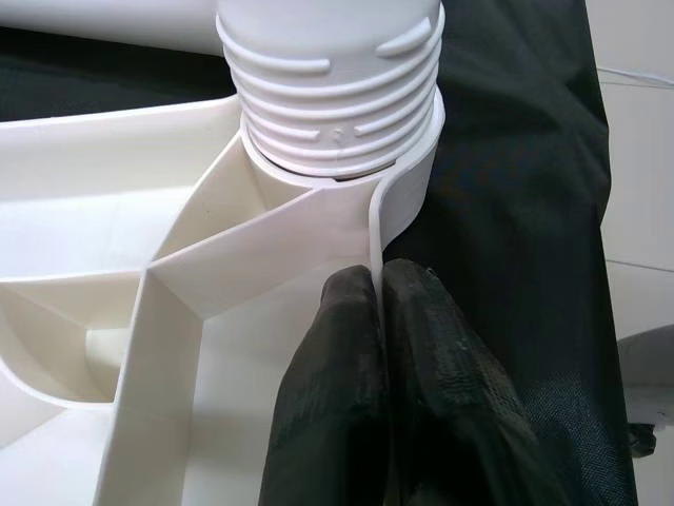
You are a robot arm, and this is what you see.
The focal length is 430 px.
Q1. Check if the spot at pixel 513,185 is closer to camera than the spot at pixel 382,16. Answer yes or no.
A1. no

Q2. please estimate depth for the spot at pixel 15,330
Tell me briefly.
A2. Around 14.3 centimeters.

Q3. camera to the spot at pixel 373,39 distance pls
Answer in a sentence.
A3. It's roughly 8.4 centimeters from the lens.

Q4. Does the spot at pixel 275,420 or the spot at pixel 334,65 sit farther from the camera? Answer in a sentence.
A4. My answer is the spot at pixel 334,65.

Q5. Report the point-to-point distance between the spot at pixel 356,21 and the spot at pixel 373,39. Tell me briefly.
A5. 0.5 centimeters

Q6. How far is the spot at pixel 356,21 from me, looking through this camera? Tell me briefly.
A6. 8.2 centimeters or so.

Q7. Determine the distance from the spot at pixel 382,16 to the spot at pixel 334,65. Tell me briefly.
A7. Roughly 1.3 centimeters.

